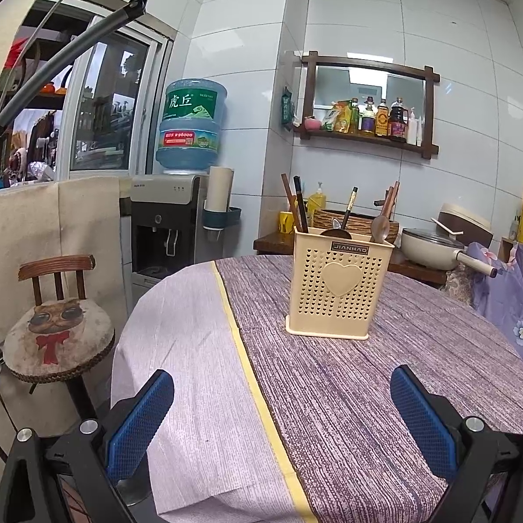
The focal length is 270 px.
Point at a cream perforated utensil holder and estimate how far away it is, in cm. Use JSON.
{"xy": [337, 276], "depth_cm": 36.3}
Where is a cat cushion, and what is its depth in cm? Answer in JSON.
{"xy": [59, 339], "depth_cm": 43.4}
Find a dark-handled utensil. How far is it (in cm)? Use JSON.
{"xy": [332, 232], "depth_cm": 33.8}
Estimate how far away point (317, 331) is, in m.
0.400
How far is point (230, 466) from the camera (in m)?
0.183
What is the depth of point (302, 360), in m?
0.340
